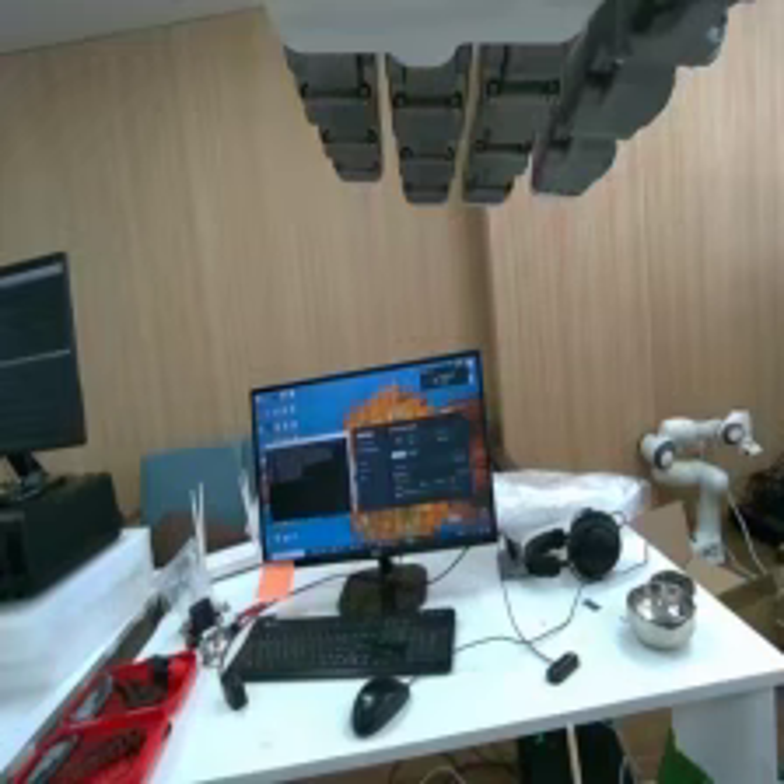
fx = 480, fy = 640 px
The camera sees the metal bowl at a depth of seventy-nine centimetres.
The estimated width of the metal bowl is eleven centimetres.
